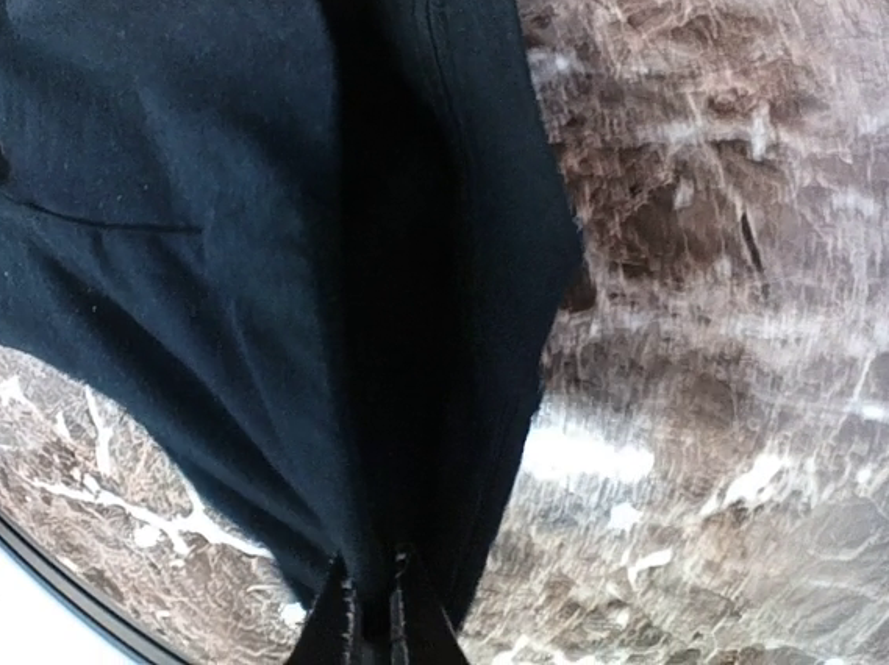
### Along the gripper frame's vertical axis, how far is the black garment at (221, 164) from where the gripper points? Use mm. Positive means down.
-56

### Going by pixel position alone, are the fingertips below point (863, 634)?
no

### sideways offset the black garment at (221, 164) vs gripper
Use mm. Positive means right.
-46

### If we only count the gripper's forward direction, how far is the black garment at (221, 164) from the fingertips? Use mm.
89

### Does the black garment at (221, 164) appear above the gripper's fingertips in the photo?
yes

